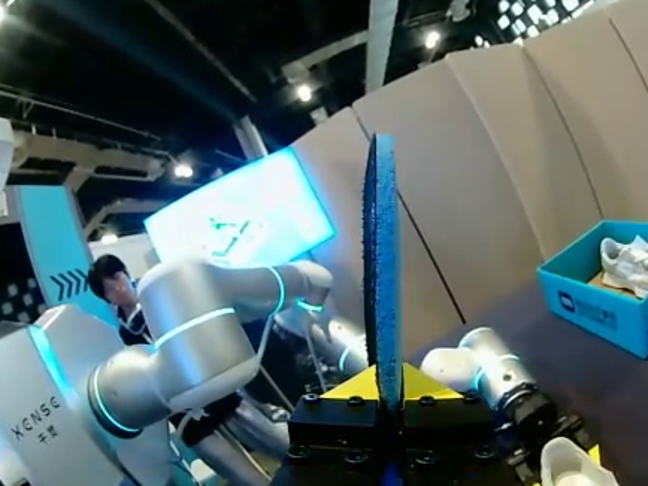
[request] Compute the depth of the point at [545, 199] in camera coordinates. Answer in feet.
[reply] 5.4
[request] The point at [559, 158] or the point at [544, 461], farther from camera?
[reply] point at [559, 158]
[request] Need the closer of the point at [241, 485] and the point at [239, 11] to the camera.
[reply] point at [241, 485]
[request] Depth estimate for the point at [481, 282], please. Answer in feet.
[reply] 6.1
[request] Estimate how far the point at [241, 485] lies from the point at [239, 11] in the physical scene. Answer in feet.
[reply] 15.7
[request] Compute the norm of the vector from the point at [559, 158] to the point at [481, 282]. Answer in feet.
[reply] 3.5
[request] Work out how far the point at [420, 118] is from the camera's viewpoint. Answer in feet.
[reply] 5.8
